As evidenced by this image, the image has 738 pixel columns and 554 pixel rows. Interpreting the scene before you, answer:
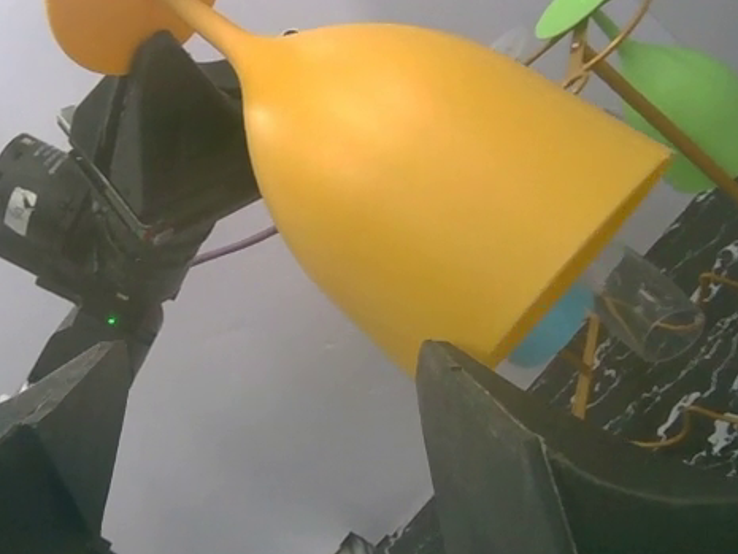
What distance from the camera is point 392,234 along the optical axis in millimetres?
148

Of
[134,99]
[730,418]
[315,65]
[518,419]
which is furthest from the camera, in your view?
[730,418]

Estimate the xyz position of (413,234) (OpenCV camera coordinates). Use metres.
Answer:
(0.009, -0.009, 0.146)

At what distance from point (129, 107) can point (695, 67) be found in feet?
1.341

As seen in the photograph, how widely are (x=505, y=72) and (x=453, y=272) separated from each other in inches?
1.98

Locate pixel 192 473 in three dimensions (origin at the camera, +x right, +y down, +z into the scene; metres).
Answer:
(-0.230, 0.255, 0.876)

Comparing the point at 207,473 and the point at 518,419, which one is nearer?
the point at 518,419

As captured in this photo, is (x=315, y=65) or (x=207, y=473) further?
(x=207, y=473)

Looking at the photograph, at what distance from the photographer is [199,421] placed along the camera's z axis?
0.861 metres

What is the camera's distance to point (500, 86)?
0.154m

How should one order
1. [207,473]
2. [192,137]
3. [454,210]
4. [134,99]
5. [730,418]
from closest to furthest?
1. [454,210]
2. [134,99]
3. [192,137]
4. [730,418]
5. [207,473]

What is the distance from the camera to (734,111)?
0.503 metres

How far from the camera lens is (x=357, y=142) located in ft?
0.505

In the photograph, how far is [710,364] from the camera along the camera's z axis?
67.6 centimetres

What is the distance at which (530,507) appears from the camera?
85 mm

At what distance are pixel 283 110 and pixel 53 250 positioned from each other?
26.0cm

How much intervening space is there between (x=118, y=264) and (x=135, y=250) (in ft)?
0.094

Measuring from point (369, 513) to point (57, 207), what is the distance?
702 mm

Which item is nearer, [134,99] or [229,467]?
[134,99]

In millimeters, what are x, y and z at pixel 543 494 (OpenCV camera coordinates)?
(19, 25, 81)

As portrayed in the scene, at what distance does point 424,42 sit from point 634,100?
36.3 centimetres

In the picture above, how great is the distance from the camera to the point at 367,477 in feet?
3.048

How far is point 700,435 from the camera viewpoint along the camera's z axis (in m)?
0.633
